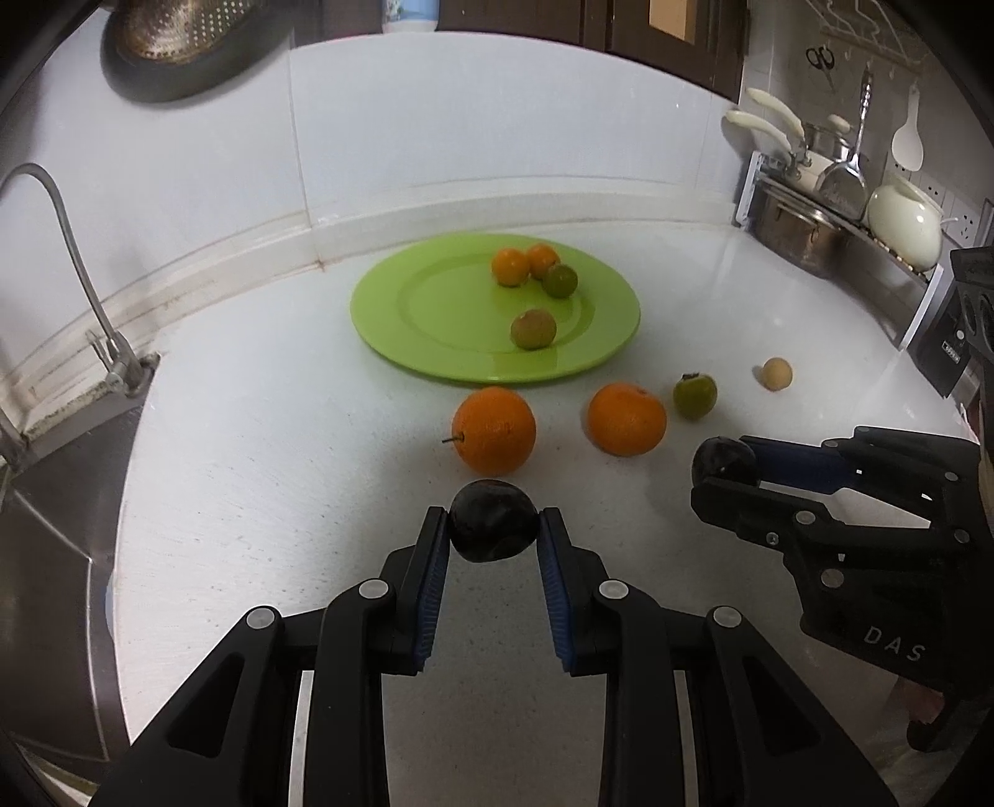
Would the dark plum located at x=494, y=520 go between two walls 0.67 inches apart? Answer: No
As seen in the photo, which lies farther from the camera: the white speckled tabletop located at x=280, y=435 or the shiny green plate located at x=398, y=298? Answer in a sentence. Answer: Of the white speckled tabletop located at x=280, y=435 and the shiny green plate located at x=398, y=298, the more distant from the viewpoint is the shiny green plate.
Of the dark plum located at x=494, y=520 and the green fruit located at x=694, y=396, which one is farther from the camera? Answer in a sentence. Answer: Between the green fruit located at x=694, y=396 and the dark plum located at x=494, y=520, the object deeper in the scene is the green fruit.
